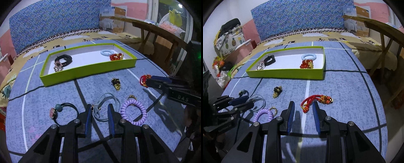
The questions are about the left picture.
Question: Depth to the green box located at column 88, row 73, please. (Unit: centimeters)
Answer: 18.7 centimeters

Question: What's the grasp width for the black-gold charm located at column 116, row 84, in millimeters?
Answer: 18 millimeters

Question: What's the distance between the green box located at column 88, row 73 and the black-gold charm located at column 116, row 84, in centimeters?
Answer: 7.2 centimeters

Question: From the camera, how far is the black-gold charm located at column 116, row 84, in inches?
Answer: 6.7 inches

